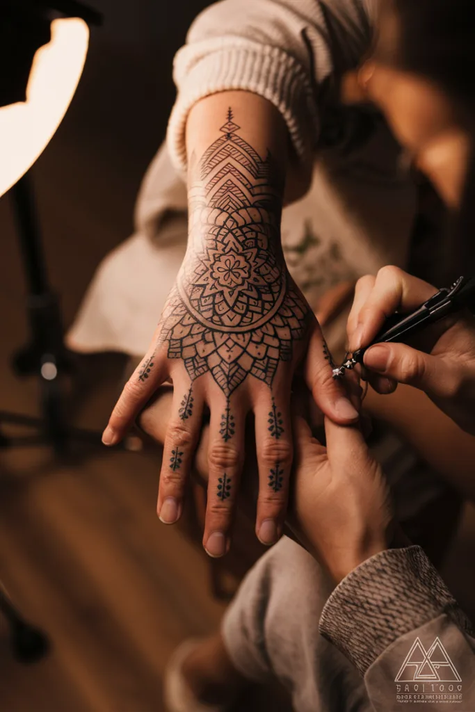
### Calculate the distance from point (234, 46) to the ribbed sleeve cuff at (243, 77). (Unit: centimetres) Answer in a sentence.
As the crow flies, point (234, 46) to the ribbed sleeve cuff at (243, 77) is 2.5 cm.

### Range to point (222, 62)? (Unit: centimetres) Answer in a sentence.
Point (222, 62) has a depth from the camera of 57.3 cm.

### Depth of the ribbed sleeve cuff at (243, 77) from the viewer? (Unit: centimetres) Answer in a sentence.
The ribbed sleeve cuff at (243, 77) is at a depth of 56.9 cm.

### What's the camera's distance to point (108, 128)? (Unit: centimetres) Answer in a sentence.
The photo places point (108, 128) at a depth of 78.1 cm.

